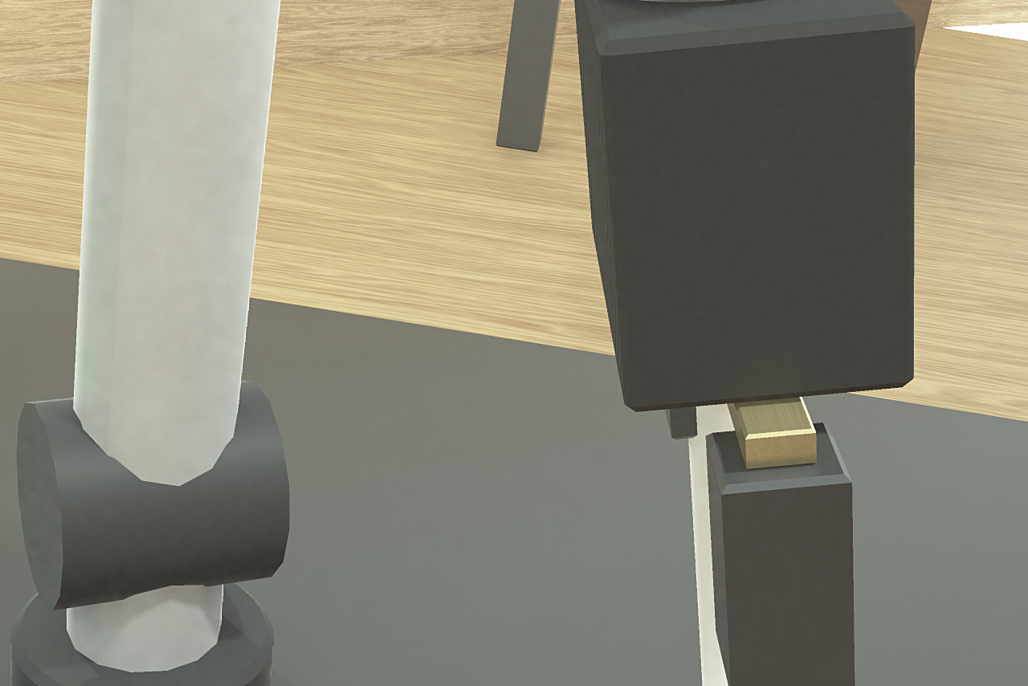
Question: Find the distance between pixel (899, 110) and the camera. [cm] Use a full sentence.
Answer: Pixel (899, 110) appears at a camera distance of 24.8 centimetres.

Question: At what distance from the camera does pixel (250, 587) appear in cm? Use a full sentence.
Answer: From where the picture was taken, pixel (250, 587) is about 89.6 centimetres away.

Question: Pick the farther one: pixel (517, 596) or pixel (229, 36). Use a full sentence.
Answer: When pixel (517, 596) and pixel (229, 36) are compared by camera distance, the farther is pixel (517, 596).

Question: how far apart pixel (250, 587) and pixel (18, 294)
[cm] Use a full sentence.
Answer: Pixel (18, 294) lies at a distance from pixel (250, 587) of about 37.1 centimetres.

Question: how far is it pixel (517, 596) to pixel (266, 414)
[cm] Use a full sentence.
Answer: The distance of pixel (517, 596) from pixel (266, 414) is about 22.2 centimetres.

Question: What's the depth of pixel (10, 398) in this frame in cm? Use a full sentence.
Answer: The camera depth at pixel (10, 398) is 104.1 centimetres.

